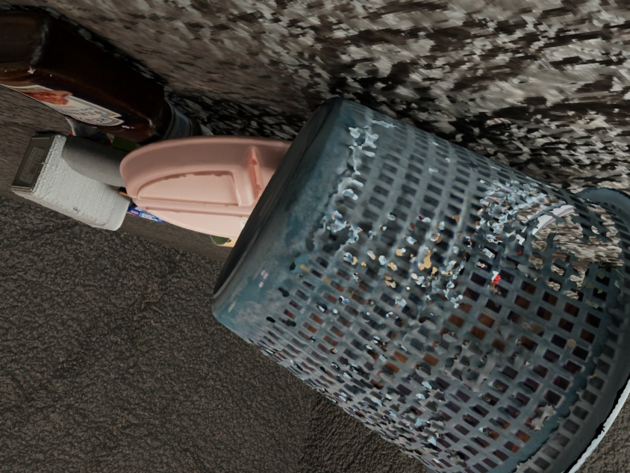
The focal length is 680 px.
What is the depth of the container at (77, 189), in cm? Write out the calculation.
Edges: (23, 158), (130, 203)
Physical size ≈ 14.3 cm
Apparent size = √((130 - 23)² + (203 - 158)²) = 116 px
Distance = focal length × physical size / apparent size = 680 × 14.3 / 116 = 83.8 cm
